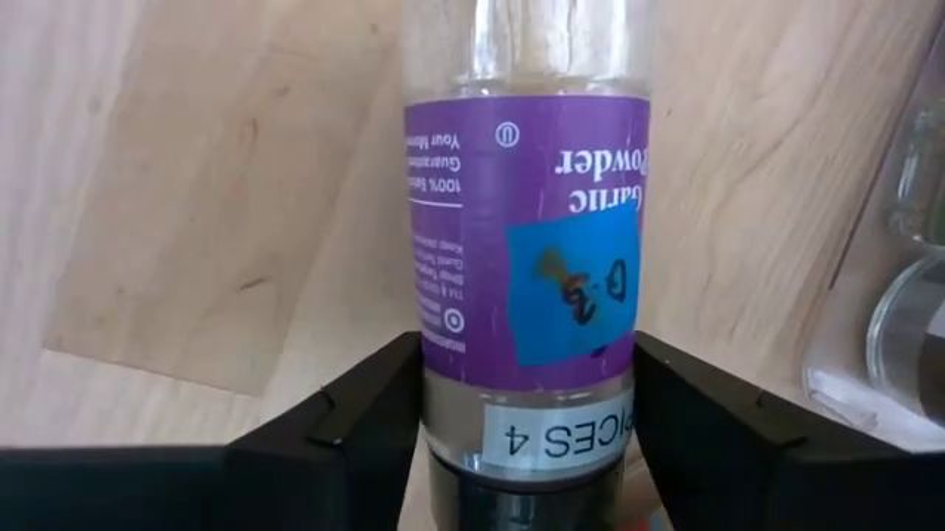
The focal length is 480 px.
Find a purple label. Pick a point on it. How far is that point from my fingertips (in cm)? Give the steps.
Where the fingertips would meet: at (521, 351), depth: about 10.9 cm
Purple label: at (526, 162), depth: about 7.4 cm
Ahead = object depth - fingertip depth = 7.4 - 10.9 = -3.5 cm
Right of the fingertips: about -0.3 cm
Down from the fingertips: about -3.5 cm
Total distance = sqrt(ahead^2 + right^2 + down^2) = sqrt((-3.5)^2 + (-0.3)^2 + (-3.5)^2) = 5.0 cm
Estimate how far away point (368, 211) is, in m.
0.11
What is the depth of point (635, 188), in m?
0.08
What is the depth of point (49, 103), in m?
0.09
